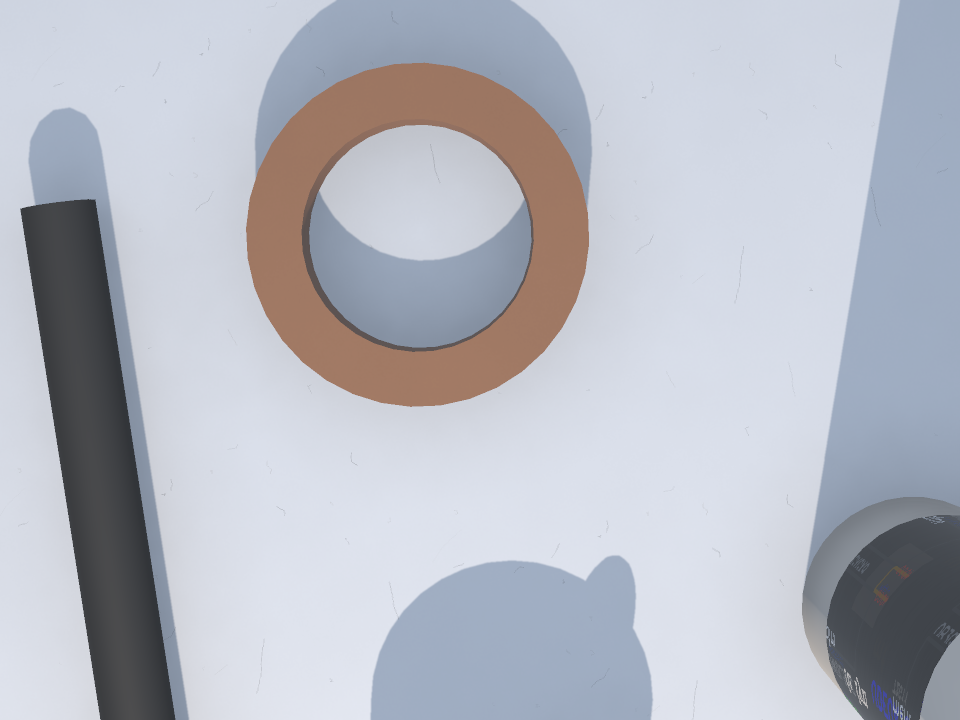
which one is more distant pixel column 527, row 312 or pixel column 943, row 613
pixel column 527, row 312
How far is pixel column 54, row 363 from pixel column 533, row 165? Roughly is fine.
170 mm
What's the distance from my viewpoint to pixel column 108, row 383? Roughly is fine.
537 mm
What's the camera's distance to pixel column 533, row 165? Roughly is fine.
530 mm
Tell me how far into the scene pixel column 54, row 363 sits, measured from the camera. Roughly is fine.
534 mm
